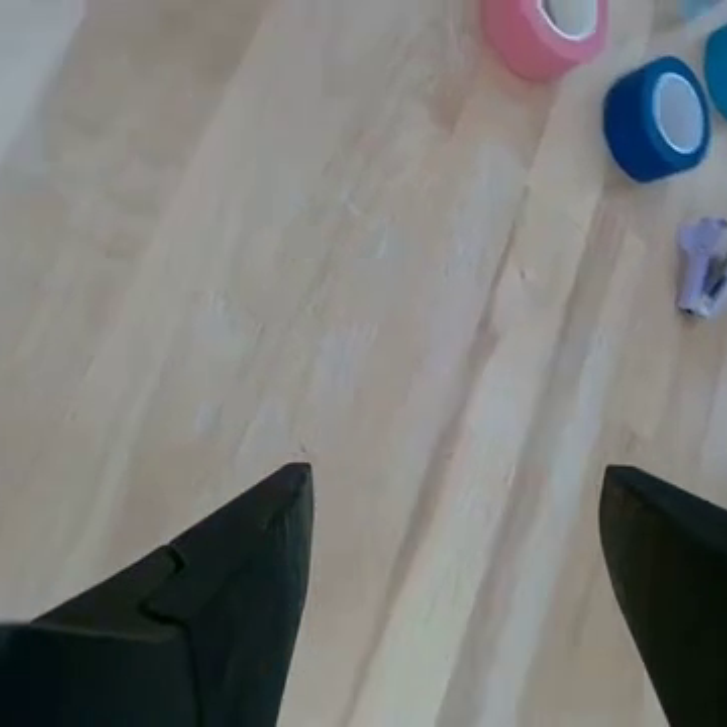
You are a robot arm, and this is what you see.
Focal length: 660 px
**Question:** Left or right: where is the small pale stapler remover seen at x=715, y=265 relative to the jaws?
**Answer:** Right

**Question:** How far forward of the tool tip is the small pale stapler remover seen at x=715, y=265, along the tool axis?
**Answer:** About 28.2 centimeters

